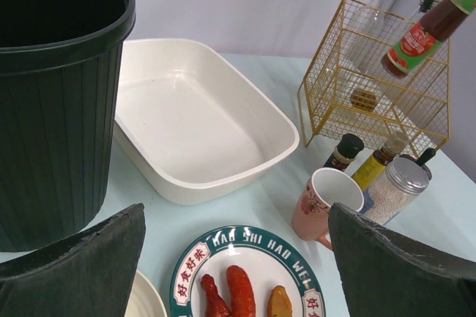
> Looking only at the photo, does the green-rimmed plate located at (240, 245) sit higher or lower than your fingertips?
lower
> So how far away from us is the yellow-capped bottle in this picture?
53.1 cm
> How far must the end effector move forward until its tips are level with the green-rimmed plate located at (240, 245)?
12.5 cm
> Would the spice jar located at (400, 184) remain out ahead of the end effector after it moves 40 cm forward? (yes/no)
no
